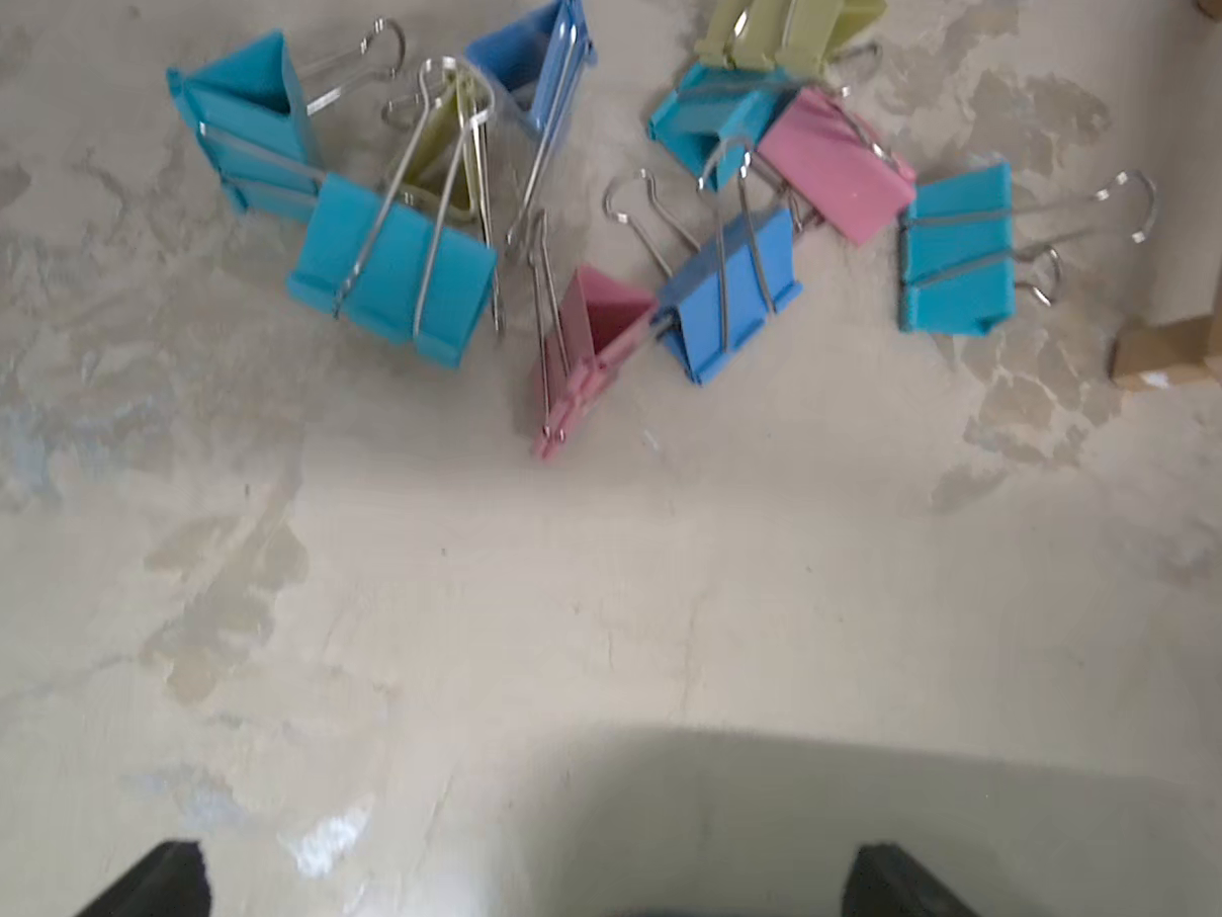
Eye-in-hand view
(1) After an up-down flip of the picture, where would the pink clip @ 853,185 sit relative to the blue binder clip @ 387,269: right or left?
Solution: Right.
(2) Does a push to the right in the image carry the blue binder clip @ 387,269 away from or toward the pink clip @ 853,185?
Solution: Toward.
